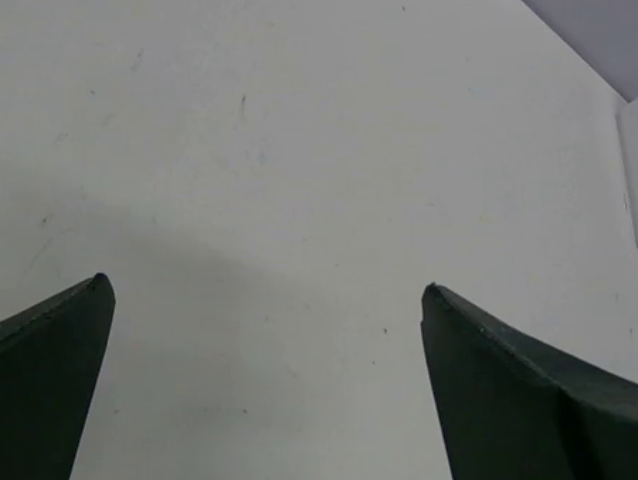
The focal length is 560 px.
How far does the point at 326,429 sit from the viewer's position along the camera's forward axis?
30.2cm

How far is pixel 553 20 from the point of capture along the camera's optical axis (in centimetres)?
63.5

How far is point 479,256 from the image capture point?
0.433 metres

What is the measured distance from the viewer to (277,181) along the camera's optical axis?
323mm

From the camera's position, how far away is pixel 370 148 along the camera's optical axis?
0.384 meters

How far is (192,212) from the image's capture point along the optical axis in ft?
0.926

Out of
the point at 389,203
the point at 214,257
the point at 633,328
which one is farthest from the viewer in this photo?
the point at 633,328

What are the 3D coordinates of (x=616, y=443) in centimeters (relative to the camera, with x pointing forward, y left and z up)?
(6.3, -3.3, -2.3)

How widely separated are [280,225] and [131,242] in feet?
0.293

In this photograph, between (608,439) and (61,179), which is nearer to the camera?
(608,439)

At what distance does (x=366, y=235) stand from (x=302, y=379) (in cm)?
10.6

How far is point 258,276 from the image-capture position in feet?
0.979

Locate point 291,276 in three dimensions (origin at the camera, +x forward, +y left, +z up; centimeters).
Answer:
(31.2, 1.6, -2.0)

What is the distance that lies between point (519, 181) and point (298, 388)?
30.8 cm

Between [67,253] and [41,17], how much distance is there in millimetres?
117

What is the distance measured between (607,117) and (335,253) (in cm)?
49.8

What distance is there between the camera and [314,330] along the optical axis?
31.3 centimetres

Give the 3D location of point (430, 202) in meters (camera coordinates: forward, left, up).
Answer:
(0.411, -0.081, 0.028)

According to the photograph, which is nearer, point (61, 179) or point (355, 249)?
point (61, 179)

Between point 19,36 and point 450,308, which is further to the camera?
point 19,36

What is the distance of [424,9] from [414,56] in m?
0.059

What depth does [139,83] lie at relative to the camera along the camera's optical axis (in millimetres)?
282

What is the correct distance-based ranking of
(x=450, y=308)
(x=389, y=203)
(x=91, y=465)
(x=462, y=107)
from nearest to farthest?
(x=450, y=308), (x=91, y=465), (x=389, y=203), (x=462, y=107)
